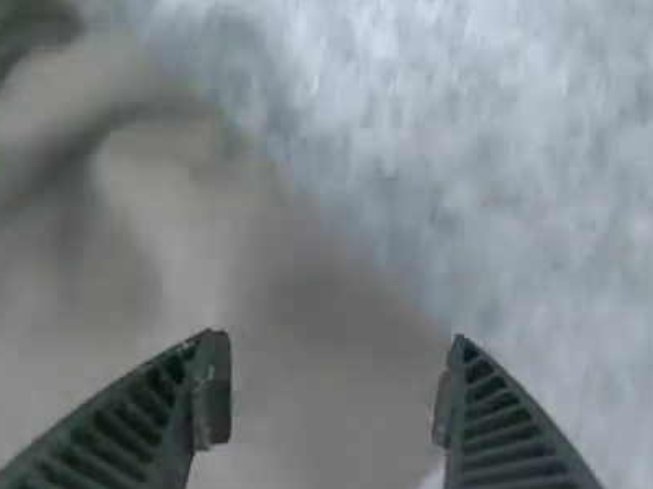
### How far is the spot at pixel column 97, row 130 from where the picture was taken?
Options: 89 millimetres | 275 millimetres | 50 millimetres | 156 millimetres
156 millimetres

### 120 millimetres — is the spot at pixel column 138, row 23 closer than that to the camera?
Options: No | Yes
No

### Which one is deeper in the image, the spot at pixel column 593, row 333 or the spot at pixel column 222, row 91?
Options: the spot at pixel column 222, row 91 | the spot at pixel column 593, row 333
the spot at pixel column 593, row 333

